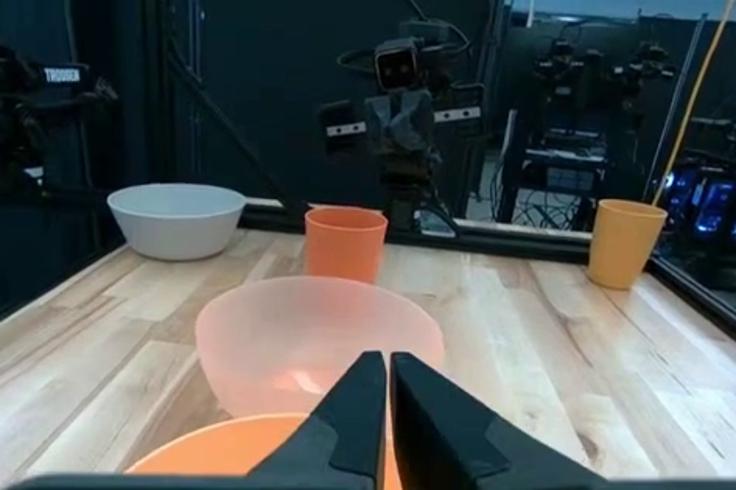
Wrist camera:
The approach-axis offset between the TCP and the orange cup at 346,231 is 14.5 inches.
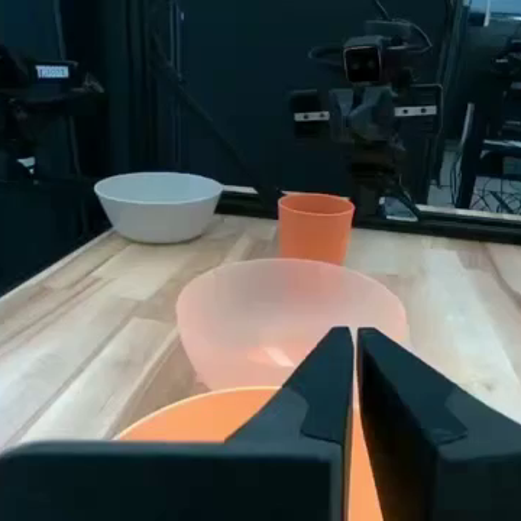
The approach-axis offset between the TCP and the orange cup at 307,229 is 14.9 inches.
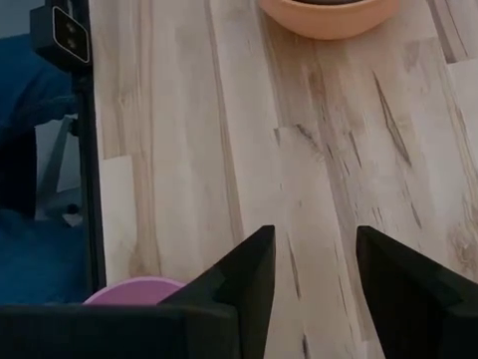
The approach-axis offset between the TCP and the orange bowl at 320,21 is 7.6 inches.
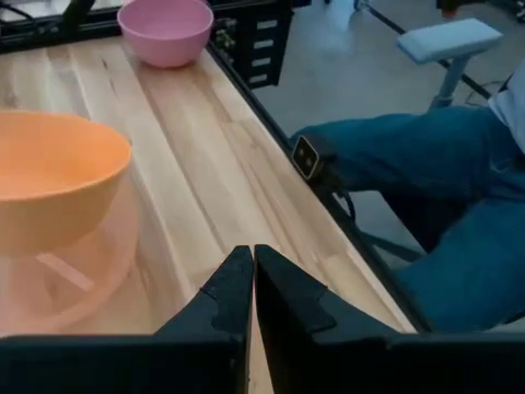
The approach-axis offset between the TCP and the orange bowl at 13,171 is 8.7 inches.
